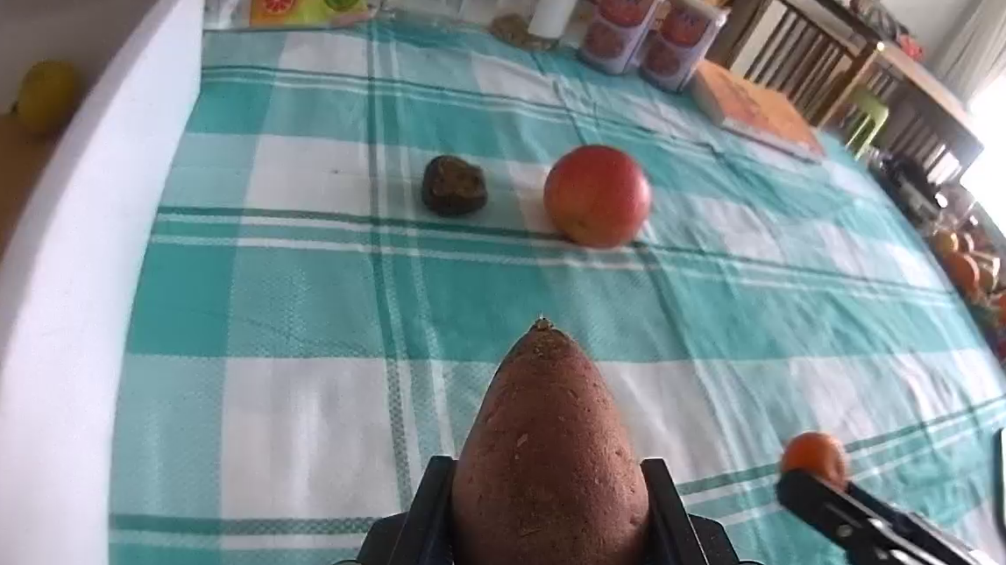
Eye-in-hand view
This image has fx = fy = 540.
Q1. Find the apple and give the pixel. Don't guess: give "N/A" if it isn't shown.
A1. (596, 194)

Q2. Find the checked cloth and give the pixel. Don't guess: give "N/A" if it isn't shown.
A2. (726, 295)

